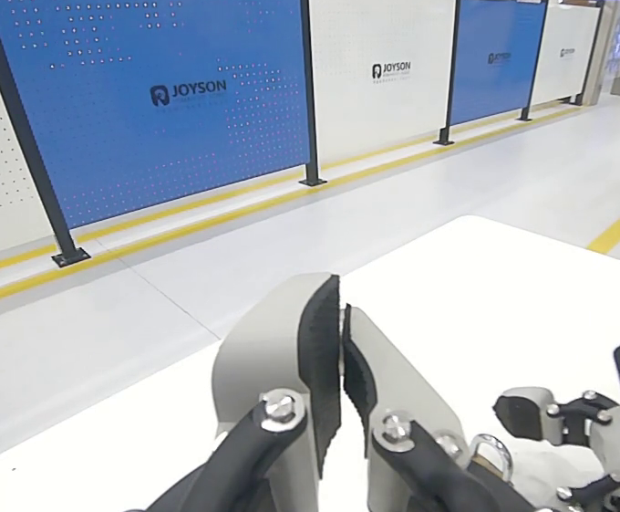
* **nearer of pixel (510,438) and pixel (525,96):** Pixel (510,438)
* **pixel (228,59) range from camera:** 2.32 metres
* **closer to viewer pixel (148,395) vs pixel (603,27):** Pixel (148,395)
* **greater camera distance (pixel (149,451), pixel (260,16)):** Pixel (260,16)
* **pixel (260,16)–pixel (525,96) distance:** 3.08 metres
